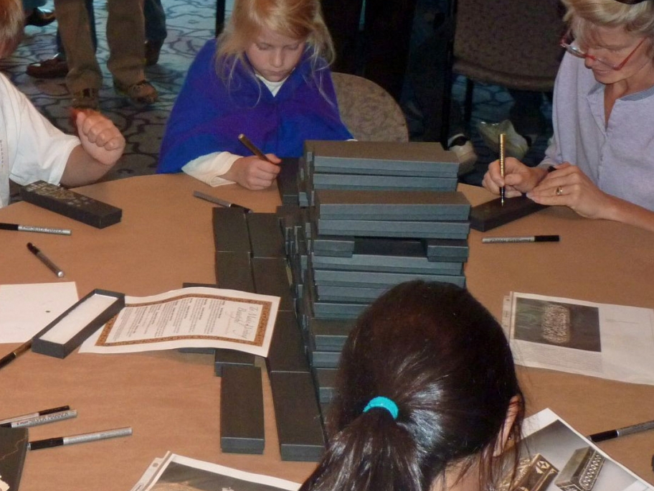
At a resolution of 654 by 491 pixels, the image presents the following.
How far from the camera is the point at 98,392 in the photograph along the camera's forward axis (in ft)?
4.67

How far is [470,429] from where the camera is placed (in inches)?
37.5

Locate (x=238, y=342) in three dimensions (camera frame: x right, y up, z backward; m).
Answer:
(-0.14, -0.16, -1.51)

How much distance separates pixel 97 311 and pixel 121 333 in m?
0.07

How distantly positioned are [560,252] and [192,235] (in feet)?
2.48

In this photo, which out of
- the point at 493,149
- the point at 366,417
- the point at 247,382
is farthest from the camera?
the point at 493,149

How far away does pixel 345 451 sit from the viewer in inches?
35.0

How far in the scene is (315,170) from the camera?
150 centimetres

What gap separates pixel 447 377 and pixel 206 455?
19.7 inches

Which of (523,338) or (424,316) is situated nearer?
(424,316)

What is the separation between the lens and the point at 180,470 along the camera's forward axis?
50.0 inches

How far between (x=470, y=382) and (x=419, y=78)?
3852 mm

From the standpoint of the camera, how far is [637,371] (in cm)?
158

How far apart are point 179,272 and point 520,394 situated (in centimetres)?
87

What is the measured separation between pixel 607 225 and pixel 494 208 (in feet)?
0.82

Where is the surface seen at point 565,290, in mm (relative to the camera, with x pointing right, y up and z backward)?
(455, -86, -1811)

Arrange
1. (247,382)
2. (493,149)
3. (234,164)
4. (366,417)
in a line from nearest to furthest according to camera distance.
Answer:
(366,417), (247,382), (234,164), (493,149)

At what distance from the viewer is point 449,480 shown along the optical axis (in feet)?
3.24

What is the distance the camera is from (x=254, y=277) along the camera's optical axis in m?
1.74

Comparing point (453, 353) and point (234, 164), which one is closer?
point (453, 353)

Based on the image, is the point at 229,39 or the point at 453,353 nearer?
the point at 453,353

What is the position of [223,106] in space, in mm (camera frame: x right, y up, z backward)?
(-262, 350, -2375)

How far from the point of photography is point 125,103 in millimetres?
4446
